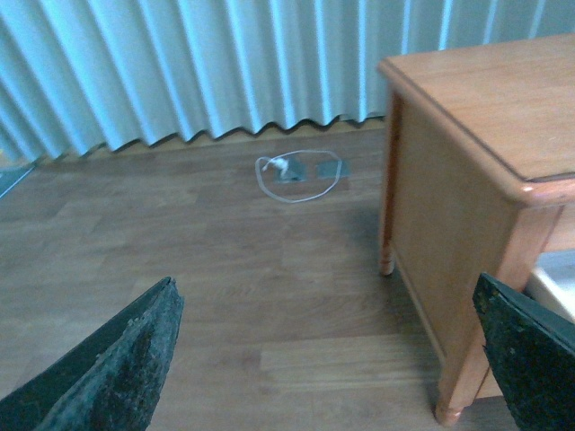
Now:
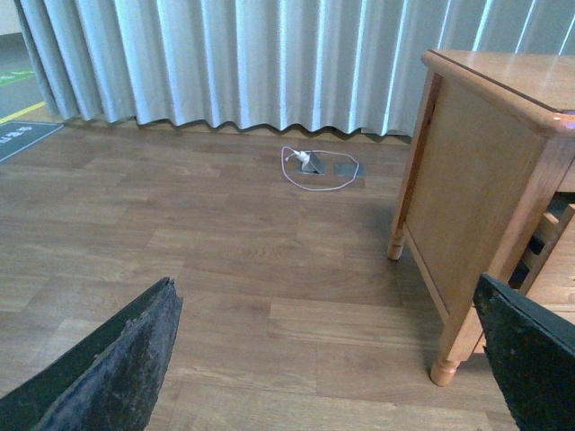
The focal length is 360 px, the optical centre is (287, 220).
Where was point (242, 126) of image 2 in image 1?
[215, 134]
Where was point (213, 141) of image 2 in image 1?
[187, 159]
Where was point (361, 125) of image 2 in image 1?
[338, 113]
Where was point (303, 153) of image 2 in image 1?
[280, 159]
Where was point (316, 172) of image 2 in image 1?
[297, 179]
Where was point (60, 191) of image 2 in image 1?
[35, 248]
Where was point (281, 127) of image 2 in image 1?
[255, 130]
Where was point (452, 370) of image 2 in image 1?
[456, 413]
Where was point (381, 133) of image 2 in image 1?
[360, 119]
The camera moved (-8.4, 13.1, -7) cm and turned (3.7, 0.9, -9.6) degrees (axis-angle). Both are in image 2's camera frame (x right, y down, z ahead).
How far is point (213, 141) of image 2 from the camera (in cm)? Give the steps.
Same point in image 1: (187, 159)
Lens distortion: small
With the camera's turn undone = (187, 159) rotated by (-3.7, -0.9, 9.6) degrees = (192, 166)
Parallax in y = 166 − 141 = 25 px
Pixels from centre = 166 − 220 = -54 px
Depth = (focal length × move down − pixels from centre × move ahead) / parallax = (360 × 13.1 − (-54) × (-7)) / 25 = (4716 − 378) / 25 = 4338 / 25 = 173.5 cm
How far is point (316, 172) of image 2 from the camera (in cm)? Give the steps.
Same point in image 1: (297, 179)
Lens distortion: small
With the camera's turn undone = (297, 179) rotated by (-3.7, -0.9, 9.6) degrees = (296, 204)
Parallax in y = 204 − 172 = 32 px
Pixels from centre = 204 − 220 = -16 px
Depth = (focal length × move down − pixels from centre × move ahead) / parallax = (360 × 13.1 − (-16) × (-7)) / 32 = (4716 − 112) / 32 = 4604 / 32 = 143.9 cm
